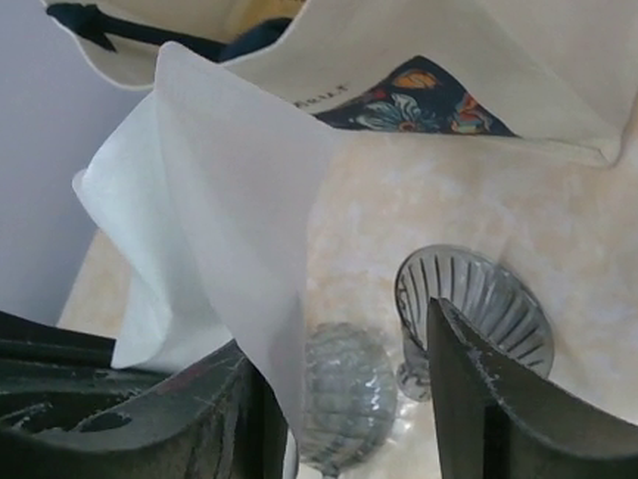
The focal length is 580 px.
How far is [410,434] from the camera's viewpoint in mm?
413

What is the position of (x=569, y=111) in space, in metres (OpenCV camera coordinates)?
(0.146, -0.075, 0.321)

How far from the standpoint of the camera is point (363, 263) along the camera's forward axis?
0.473 meters

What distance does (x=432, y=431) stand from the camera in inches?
15.83

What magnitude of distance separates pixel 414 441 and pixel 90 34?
0.339 metres

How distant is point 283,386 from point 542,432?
6.1 centimetres

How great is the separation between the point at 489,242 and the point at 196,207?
0.319m

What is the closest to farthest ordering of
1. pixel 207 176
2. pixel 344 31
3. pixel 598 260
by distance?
pixel 207 176 → pixel 344 31 → pixel 598 260

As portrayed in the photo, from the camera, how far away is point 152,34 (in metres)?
0.378

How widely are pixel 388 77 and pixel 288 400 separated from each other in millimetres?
243

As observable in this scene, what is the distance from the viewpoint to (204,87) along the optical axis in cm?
12.4

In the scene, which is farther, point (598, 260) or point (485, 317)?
point (485, 317)

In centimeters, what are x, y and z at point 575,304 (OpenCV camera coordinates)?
(16.5, 4.2, 35.7)

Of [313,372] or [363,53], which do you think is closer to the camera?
[363,53]

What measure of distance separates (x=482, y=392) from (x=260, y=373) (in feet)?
0.118

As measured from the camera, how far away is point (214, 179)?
0.404ft

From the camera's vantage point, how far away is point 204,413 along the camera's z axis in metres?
0.080

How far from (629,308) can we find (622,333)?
16mm

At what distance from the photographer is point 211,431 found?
72mm

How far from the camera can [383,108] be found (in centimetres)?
37.0

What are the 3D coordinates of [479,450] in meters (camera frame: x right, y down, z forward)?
(0.022, 0.029, 0.078)

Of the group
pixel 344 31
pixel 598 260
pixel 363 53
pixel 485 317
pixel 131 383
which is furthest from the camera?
pixel 485 317

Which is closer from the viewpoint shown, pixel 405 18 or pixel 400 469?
pixel 405 18
